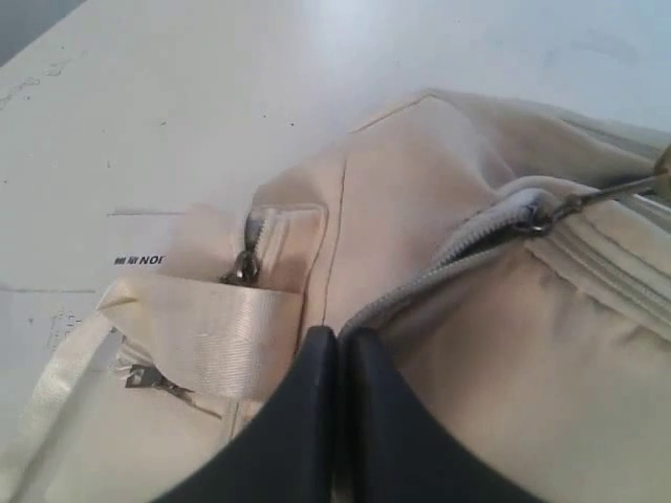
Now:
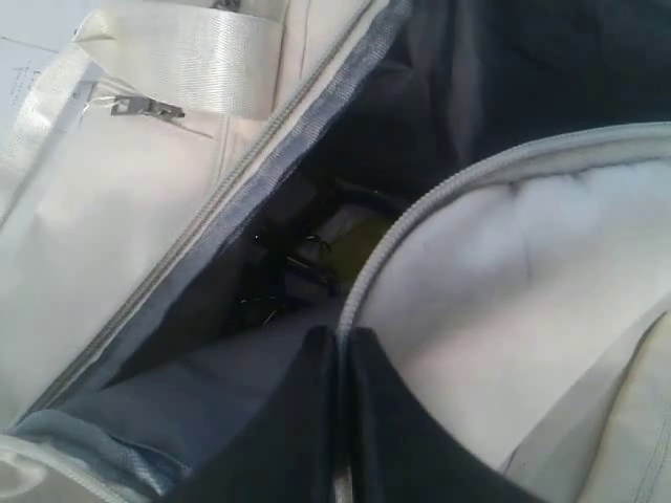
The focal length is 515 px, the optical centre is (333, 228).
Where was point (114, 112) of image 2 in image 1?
[128, 385]
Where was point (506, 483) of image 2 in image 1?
on the gripper
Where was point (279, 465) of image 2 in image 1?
on the gripper
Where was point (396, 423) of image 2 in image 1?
on the gripper
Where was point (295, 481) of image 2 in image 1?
on the gripper
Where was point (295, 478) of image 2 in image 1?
on the gripper
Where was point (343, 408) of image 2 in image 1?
on the gripper
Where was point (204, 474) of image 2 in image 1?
on the gripper
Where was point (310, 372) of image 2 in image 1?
on the gripper
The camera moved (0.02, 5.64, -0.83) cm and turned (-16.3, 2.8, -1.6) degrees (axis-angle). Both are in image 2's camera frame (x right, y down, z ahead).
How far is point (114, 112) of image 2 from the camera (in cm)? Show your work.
Same point in image 1: (128, 385)
Lens distortion: small
Without the rotation = (128, 385) rotated by (16.3, -2.8, 1.6) degrees = (105, 230)
Disparity in y = 230 - 112 = 118 px
Pixels from centre = 230 - 228 = 2 px
Depth = (focal length · move down - pixels from centre · move ahead) / disparity = (515 · 5.64 - 2 · (-0.83)) / 118 = (2904.6 - (-1.66)) / 118 = 2906.26 / 118 = 24.6 cm
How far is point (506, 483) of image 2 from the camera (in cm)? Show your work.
Same point in image 1: it moves with the camera, so can't triangulate
Depth ≈ 6.3 cm
